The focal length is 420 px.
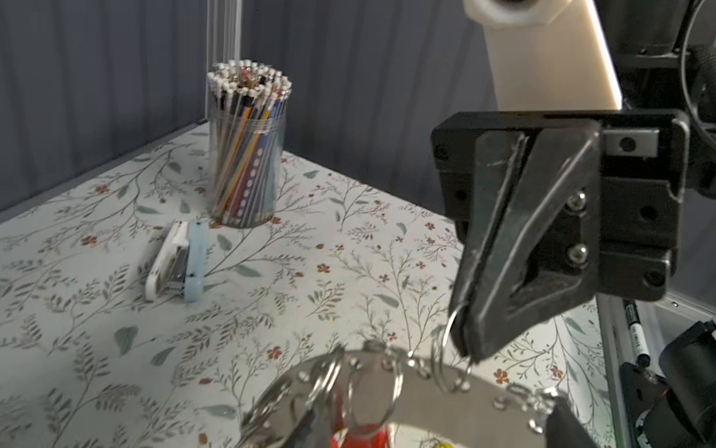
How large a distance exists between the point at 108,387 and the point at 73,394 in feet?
0.077

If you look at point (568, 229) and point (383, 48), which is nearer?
point (568, 229)

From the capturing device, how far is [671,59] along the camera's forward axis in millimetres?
186

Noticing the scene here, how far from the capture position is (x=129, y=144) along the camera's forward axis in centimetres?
69.5

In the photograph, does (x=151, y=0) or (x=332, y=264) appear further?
(x=151, y=0)

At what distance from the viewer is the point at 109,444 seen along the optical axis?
38.5 centimetres

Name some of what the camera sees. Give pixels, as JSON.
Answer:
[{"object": "keyring", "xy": [483, 409]}]

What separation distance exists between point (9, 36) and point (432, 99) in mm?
501

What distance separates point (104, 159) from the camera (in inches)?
26.29

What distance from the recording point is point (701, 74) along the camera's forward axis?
0.191 metres

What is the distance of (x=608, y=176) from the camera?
157 mm

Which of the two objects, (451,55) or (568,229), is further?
(451,55)

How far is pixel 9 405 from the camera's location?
39.8cm

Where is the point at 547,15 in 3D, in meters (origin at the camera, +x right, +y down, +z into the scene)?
(0.062, -0.064, 0.126)

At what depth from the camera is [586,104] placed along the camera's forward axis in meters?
0.156

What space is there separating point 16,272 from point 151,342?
0.514 feet

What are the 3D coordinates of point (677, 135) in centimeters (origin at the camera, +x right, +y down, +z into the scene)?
(11.9, -3.0, 13.7)

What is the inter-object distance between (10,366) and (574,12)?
49.0 cm
